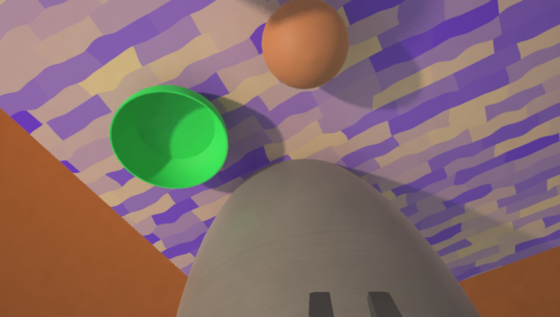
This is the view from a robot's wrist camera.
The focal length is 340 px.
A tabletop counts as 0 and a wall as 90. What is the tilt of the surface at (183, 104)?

~0°

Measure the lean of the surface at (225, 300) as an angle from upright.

~2°

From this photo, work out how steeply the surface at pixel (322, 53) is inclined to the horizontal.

~12°

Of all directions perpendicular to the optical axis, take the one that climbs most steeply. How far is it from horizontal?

~34°

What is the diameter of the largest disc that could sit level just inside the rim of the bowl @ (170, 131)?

~8 cm

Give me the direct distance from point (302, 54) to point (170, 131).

~13 cm

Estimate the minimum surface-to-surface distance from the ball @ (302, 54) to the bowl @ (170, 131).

~5 cm

